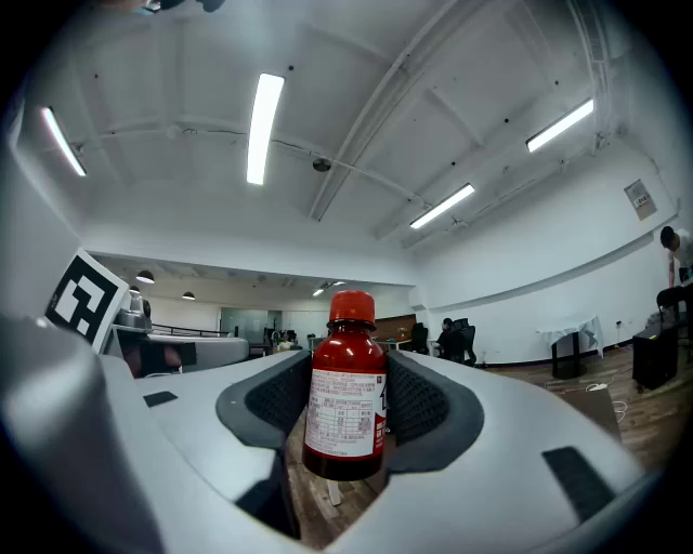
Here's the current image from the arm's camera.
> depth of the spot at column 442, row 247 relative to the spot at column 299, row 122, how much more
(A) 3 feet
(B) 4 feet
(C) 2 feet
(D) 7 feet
D
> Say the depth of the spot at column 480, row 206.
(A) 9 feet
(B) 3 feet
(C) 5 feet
A
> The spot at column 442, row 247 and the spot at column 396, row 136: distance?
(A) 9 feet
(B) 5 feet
A
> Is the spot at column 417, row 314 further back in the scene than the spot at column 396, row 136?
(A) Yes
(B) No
A
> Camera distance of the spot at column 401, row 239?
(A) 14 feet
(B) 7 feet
A
